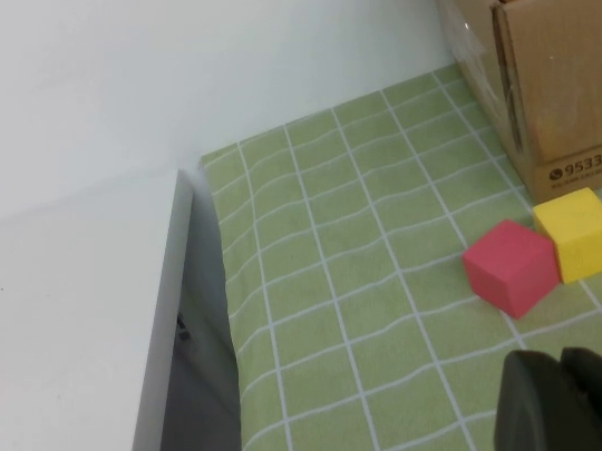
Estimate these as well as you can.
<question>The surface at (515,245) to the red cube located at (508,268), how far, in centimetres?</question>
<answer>Roughly 1.9 centimetres</answer>
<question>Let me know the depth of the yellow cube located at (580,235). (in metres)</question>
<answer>Roughly 0.415 metres</answer>
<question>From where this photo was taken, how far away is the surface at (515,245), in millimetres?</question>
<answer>Roughly 426 millimetres</answer>
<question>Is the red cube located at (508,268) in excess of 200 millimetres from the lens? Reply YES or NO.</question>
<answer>YES</answer>
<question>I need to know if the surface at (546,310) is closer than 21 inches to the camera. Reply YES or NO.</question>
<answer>YES</answer>
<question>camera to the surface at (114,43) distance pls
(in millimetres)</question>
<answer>Roughly 656 millimetres</answer>
